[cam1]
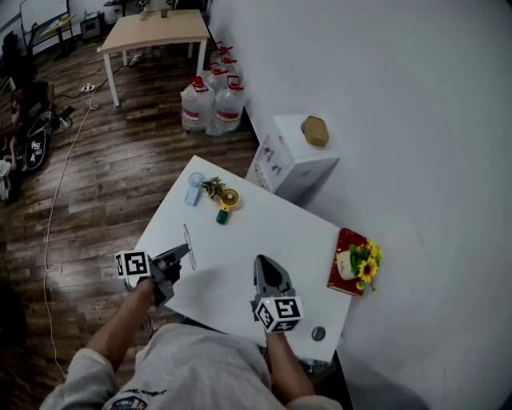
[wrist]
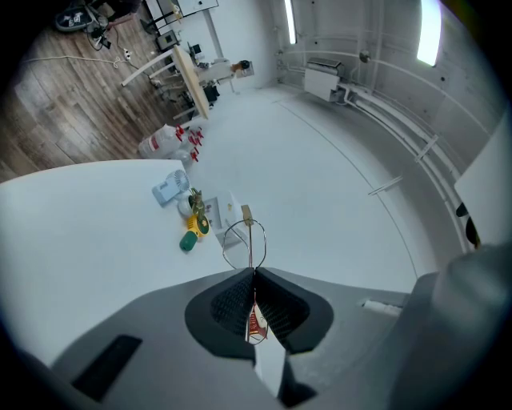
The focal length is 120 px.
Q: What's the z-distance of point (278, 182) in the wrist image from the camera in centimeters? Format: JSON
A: {"value_cm": 124.3}
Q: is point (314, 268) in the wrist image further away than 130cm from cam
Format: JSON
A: {"value": false}
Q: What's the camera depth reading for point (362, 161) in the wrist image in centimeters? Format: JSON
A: {"value_cm": 120.9}
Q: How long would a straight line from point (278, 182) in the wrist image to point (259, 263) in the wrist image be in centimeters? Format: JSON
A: {"value_cm": 81.4}
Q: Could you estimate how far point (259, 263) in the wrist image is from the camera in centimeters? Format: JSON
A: {"value_cm": 87.4}
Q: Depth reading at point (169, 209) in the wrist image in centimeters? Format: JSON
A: {"value_cm": 29.4}
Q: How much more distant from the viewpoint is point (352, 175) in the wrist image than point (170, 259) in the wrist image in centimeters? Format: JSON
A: {"value_cm": 88.7}
